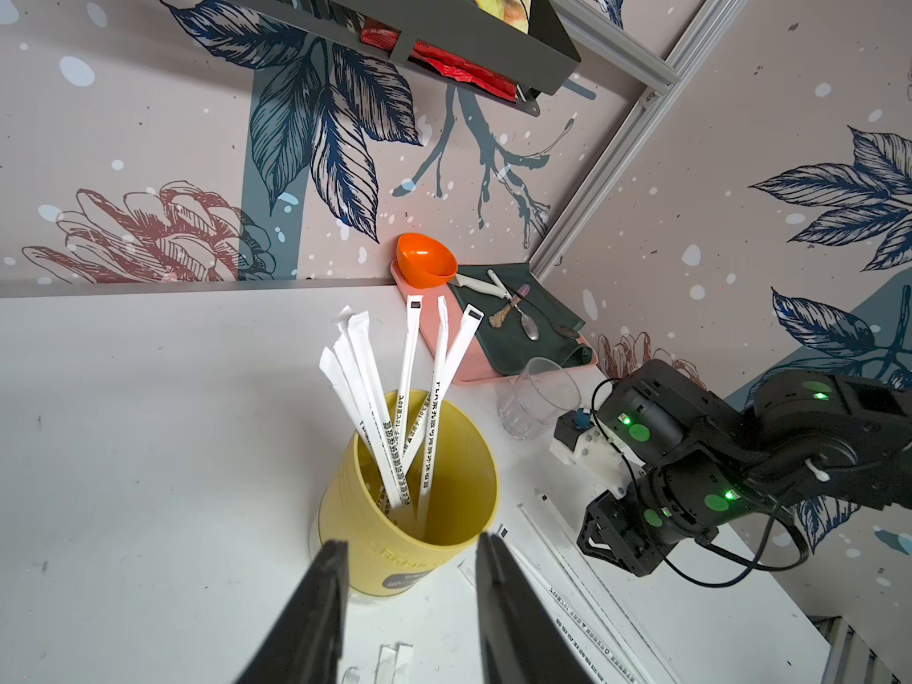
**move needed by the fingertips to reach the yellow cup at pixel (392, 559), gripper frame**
left: 1.5 cm, then down: 16.3 cm, then forward: 10.9 cm

